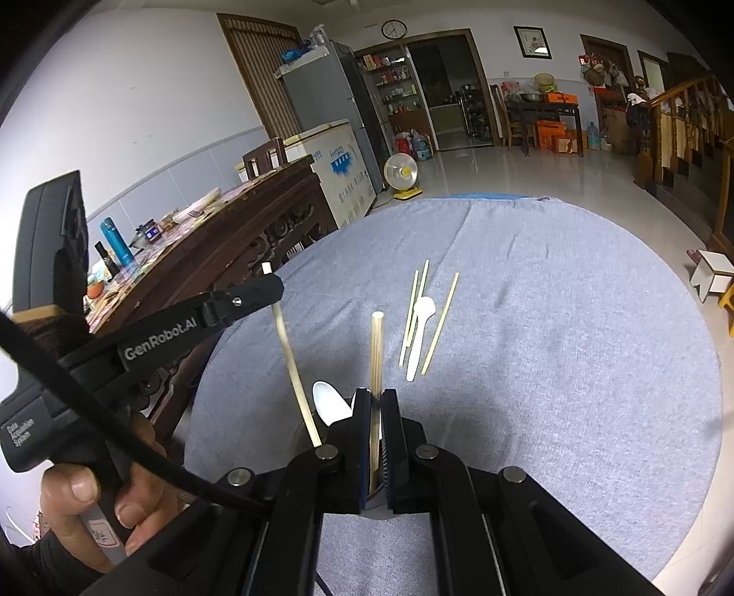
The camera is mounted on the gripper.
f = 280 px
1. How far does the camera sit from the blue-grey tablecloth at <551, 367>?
approximately 26.4 cm
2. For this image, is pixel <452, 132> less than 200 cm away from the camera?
no
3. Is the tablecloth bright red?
No, the tablecloth is blue-grey.
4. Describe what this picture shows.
A gripper holds a light wooden stick over a dark container on a cloth-covered round table, with more sticks and a white spoon lying on the cloth, another hand-held gripper at the left, and a large tiled room behind.
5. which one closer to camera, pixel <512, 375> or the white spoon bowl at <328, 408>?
the white spoon bowl at <328, 408>
